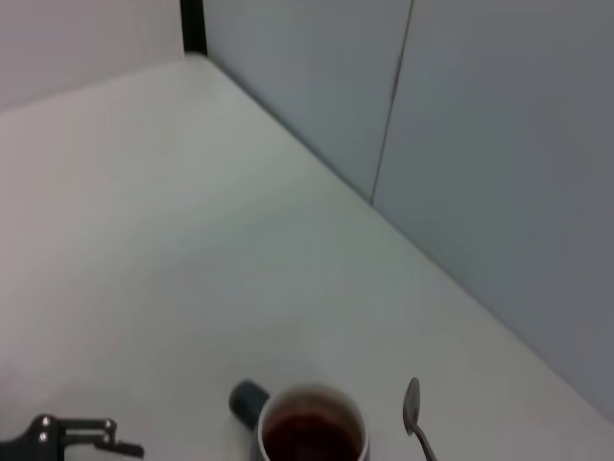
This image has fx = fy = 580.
Is the surface at x=294, y=189 in excess of 390 mm from the lens? (yes/no)
yes
How far is the surface at x=372, y=211 from where the picture was taken? In mm, please.
693 mm
Camera-to-surface at x=127, y=186 range? In mm, please.
694 mm
How far is it from the surface at x=127, y=186 over to the surface at x=294, y=189? In mm, please.
199 mm
I'd like to know how much farther the surface at x=222, y=72 is than the surface at x=11, y=248 from where the camera is. In mm, please.
256 mm
Q: distance between the surface at x=448, y=135 and the surface at x=372, y=211? In mm, please.
180 mm
What's the depth of the surface at x=448, y=135 in this frame? In mm, please.
534 mm
